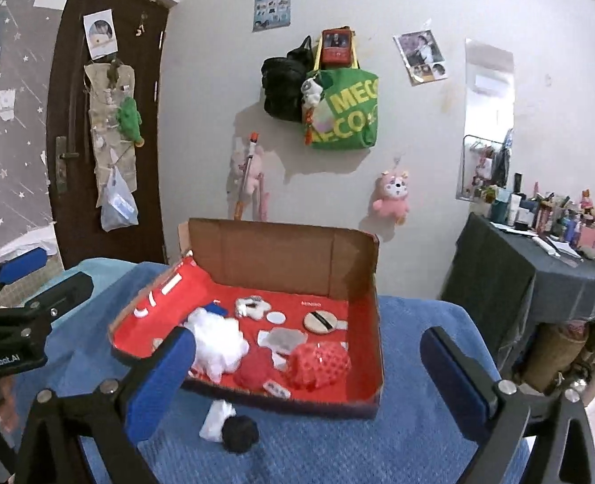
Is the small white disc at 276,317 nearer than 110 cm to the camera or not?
yes
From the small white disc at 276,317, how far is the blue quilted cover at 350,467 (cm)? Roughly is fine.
28 cm
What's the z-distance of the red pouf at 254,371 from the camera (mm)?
298 mm
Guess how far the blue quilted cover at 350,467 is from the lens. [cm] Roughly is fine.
20 cm
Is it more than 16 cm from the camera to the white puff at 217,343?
yes
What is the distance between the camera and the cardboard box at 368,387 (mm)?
286 mm
